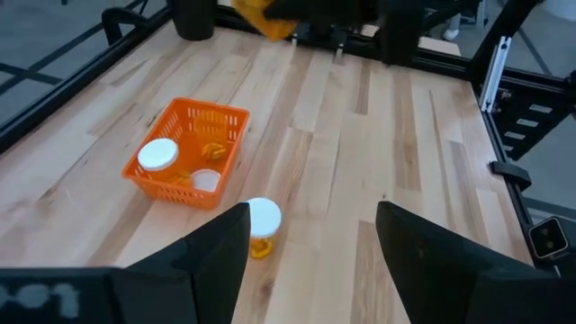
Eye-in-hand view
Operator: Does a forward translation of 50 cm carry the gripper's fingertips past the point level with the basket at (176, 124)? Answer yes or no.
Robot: Yes
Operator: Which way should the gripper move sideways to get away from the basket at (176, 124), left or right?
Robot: Right
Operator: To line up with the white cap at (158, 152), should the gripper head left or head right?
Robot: Left
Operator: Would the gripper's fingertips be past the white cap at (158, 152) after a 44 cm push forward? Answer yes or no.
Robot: Yes
